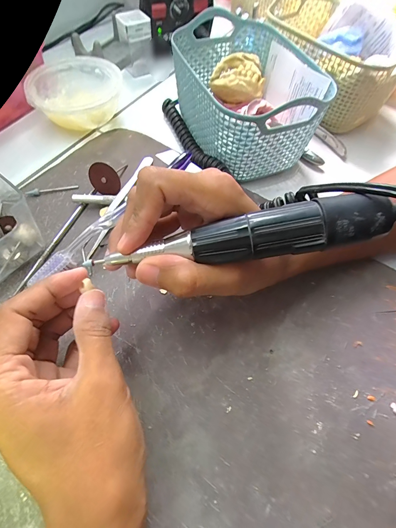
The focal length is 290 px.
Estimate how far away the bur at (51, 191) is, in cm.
28.3
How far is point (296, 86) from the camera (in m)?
0.27
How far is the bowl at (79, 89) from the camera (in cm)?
33.2
